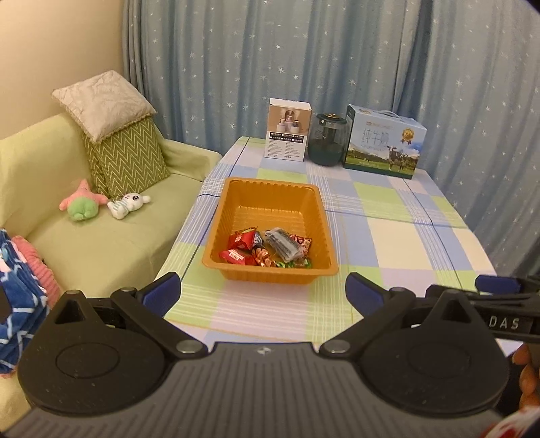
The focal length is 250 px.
> Is the orange plastic tray near <270, 185> too wide to fit between gripper fingers that open to 50 cm?
Nope
> Horizontally in the photo, is the path from the orange plastic tray near <270, 185> to the milk carton box near <384, 145> to the right or to the left?
right
> Direction check: does moving the milk carton box near <384, 145> to the white product box near <288, 137> mean going left or right in the image?
left
